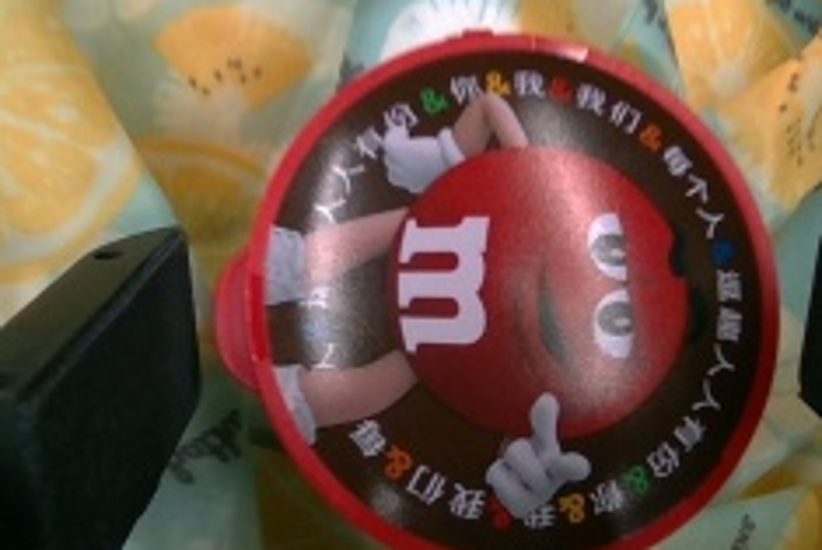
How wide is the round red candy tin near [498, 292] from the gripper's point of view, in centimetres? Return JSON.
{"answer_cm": 6.3}
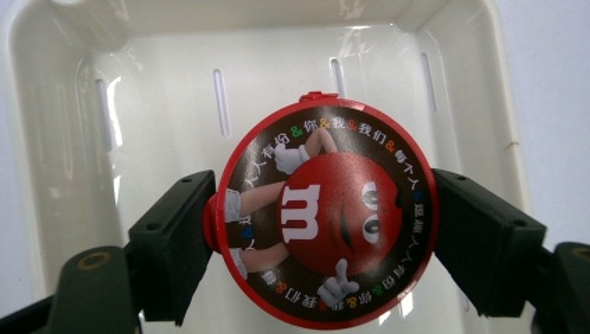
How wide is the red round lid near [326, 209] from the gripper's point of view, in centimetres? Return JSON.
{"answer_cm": 5.4}
